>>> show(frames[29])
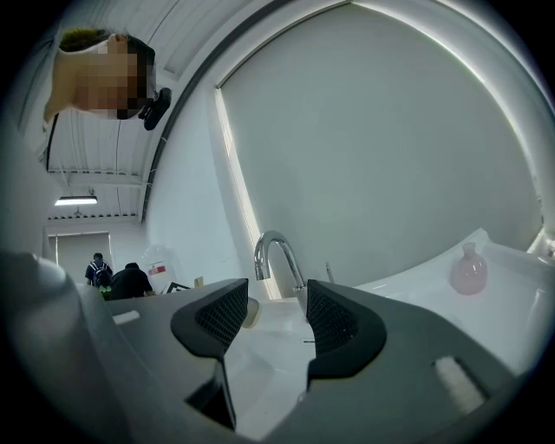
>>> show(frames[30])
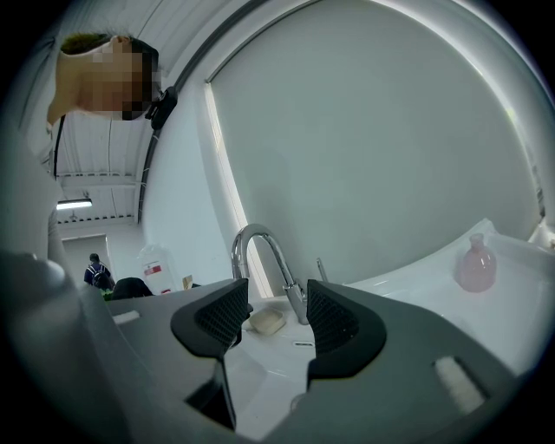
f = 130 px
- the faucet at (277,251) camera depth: 10.8 inches
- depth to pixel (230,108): 26.3 inches
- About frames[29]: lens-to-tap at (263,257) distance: 8.0 inches
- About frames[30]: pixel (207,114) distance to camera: 26.4 inches
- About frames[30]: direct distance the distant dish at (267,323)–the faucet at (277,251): 8.1 inches
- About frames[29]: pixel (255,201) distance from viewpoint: 26.1 inches
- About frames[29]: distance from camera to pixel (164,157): 50.0 inches
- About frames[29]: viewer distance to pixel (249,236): 22.8 inches
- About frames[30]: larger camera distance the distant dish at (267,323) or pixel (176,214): Pixel (176,214)
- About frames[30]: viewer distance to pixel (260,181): 22.8 inches
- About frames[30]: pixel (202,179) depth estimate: 20.9 inches
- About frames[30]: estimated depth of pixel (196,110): 23.4 inches
